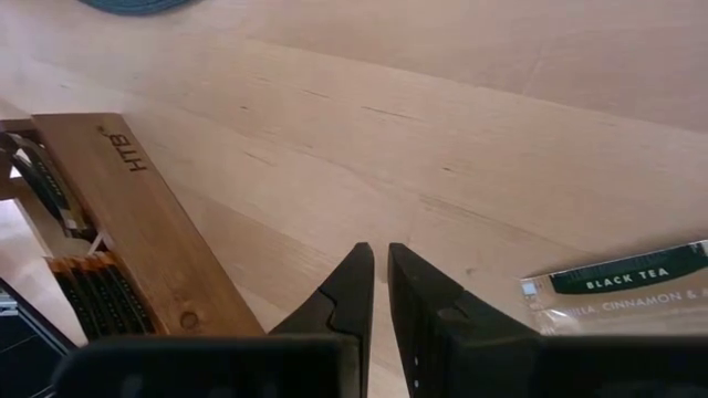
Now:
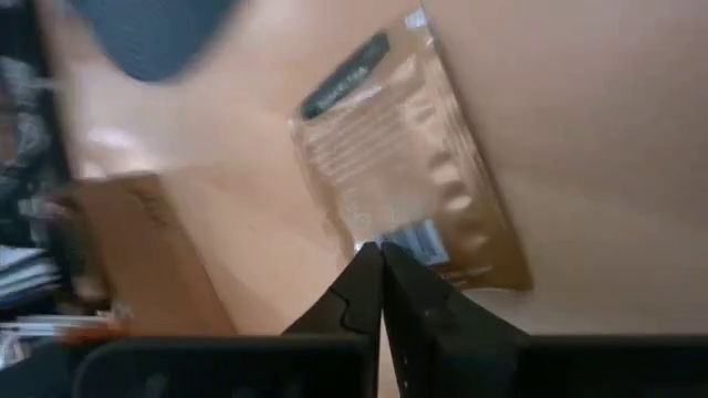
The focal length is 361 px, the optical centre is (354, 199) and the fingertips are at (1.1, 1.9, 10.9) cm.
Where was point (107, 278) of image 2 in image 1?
[86, 211]
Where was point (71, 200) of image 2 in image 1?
[35, 134]
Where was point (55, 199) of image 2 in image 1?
[18, 131]
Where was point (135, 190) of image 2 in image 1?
[99, 127]
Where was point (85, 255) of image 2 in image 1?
[63, 191]
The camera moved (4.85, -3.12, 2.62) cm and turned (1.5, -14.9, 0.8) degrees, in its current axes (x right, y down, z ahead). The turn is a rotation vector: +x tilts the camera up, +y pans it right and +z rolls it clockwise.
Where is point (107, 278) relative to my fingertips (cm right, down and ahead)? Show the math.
Same point in image 1: (86, 211)
Lens distortion: small
Without the rotation = (86, 211) rotated by (-1.5, 14.9, -0.8) degrees = (210, 221)
Shift in x = 210 - 107 = 103 px
Pixels from centre = 210 - 354 = -144 px
Depth = (focal length · move right - pixels from centre · move ahead) / shift = (361 · 4.85 - (-144) · 2.62) / 103 = (1750.85 - (-377.28)) / 103 = 2128.13 / 103 = 20.7 cm
Right of the camera ≈ -14.3 cm
Down from the camera ≈ 4.6 cm
From the fingertips = (right, down, depth) - fingertips = (-14.3, 4.6, 20.7) - (1.1, 1.9, 10.9) = (-15.4, 2.7, 9.8) cm
Would the fingertips close on that exact spot? no
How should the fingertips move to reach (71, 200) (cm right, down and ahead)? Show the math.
Same point in image 1: (35, 134)
Lens distortion: small
Without the rotation = (35, 134) rotated by (-1.5, 14.9, -0.8) degrees = (174, 157)
Shift in x = 174 - 71 = 103 px
Pixels from centre = 174 - 354 = -180 px
Depth = (focal length · move right - pixels from centre · move ahead) / shift = (361 · 4.85 - (-180) · 2.62) / 103 = (1750.85 - (-471.6)) / 103 = 2222.45 / 103 = 21.6 cm
Right of the camera ≈ -17.2 cm
Down from the camera ≈ 0.1 cm
From the fingertips = (right, down, depth) - fingertips = (-17.2, 0.1, 21.6) - (1.1, 1.9, 10.9) = (-18.3, -1.8, 10.7) cm
Would the fingertips close on that exact spot? no
